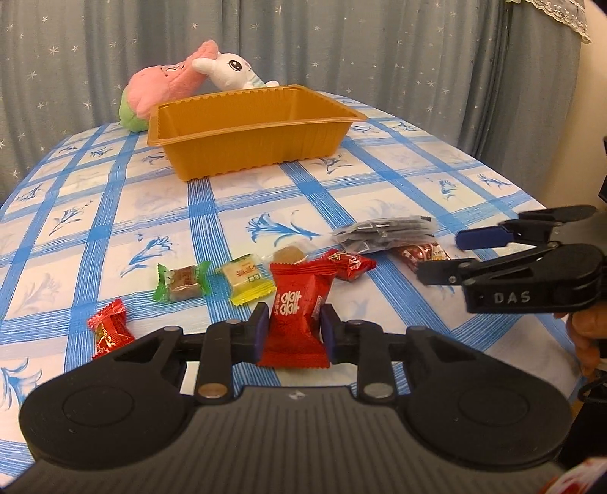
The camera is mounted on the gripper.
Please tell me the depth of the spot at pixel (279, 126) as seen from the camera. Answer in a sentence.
The spot at pixel (279, 126) has a depth from the camera of 289 millimetres.

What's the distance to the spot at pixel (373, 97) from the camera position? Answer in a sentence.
The camera sees the spot at pixel (373, 97) at a depth of 882 millimetres.

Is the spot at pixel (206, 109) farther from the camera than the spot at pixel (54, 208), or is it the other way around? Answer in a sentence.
In this photo, of the spot at pixel (206, 109) and the spot at pixel (54, 208), the more distant one is the spot at pixel (206, 109).

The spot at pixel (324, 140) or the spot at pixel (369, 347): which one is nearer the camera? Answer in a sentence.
Comparing the spot at pixel (324, 140) with the spot at pixel (369, 347), the nearer to the camera is the spot at pixel (369, 347).

